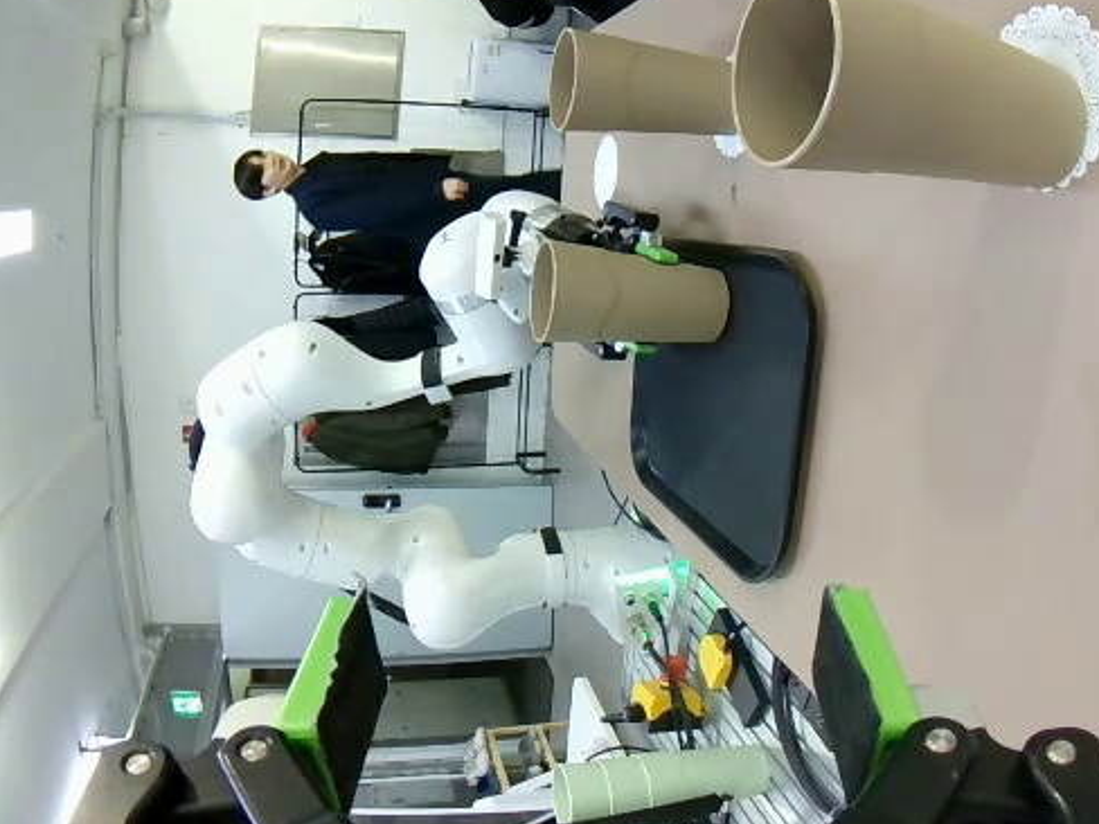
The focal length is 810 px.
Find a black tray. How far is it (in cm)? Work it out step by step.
Position in the image: (719, 408)
Endpoints: (702, 541), (744, 249)
Apparent span = √((744 − 702)² + (541 − 249)²) = 295 px
Physical span ≈ 26.5 cm
Depth = focal length × physical span / apparent span = 810 × 26.5 / 295 = 72.8 cm
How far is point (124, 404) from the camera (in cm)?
416.3
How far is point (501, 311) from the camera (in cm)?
87.3
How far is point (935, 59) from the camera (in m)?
0.281
